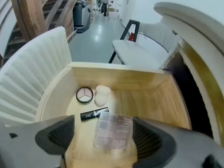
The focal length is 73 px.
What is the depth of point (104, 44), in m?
1.385
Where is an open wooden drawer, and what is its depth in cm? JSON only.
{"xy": [116, 74], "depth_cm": 16.8}
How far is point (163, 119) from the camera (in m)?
0.177
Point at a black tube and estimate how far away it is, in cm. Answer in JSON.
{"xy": [94, 114], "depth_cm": 18.2}
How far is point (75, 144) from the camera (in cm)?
14.4
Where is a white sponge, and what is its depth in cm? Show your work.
Location: (102, 94)
Opposite edges: (99, 106), (103, 86)
Size in pixels = sqrt((103 - 99)**2 + (106 - 86)**2) = 20 px
Real size ~ 5.7 cm
Distance from the camera = focal length * real size / size in pixels = 73 * 5.7 / 20 = 20.8 cm
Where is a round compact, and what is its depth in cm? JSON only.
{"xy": [85, 94], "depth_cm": 20.6}
